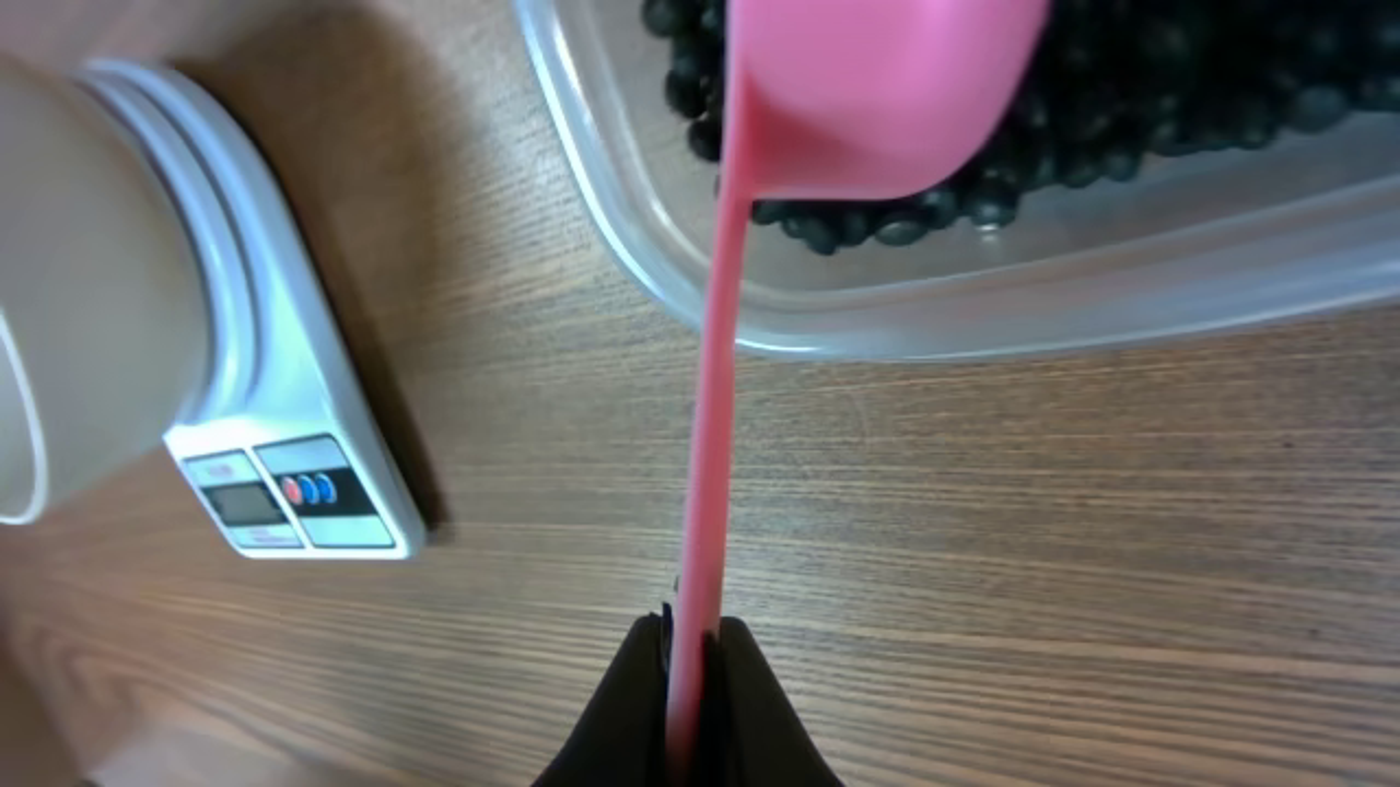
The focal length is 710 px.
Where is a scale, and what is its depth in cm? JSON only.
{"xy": [278, 451], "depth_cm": 30.3}
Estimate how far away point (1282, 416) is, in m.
0.144
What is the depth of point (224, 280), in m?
0.250
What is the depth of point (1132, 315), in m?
0.092
